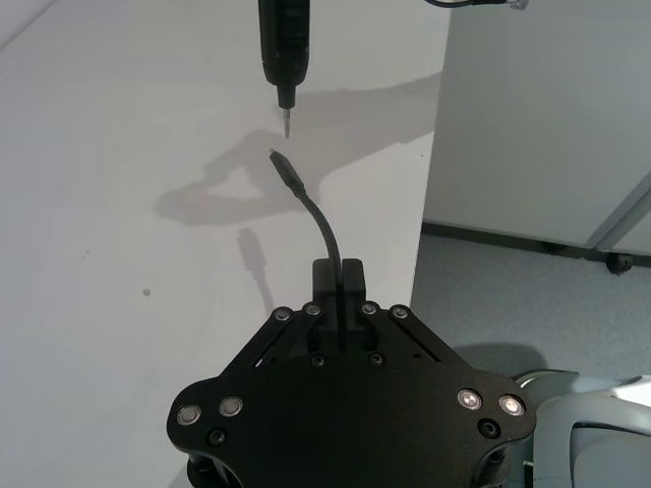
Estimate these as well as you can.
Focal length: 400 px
How far does the camera sit from the point at <220, 20>? Answer: 505 mm
Distance of the point at <289, 439> from the lens? Answer: 100 mm
Give me the depth of the point at <529, 88>. Answer: 941 mm
Please report the distance between the lens and the point at <19, 267>. Answer: 311 mm
camera-to-point at <488, 71> minus camera-to-point at <328, 205>? Answer: 610 mm
